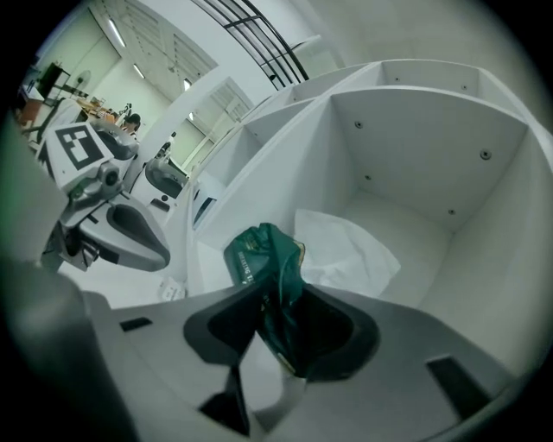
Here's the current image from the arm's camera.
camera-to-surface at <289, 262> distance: 117mm
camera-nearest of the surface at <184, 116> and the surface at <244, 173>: the surface at <244, 173>
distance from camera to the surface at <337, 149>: 210mm
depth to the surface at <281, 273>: 111mm
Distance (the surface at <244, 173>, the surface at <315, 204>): 146mm
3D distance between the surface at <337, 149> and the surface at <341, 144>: 15mm
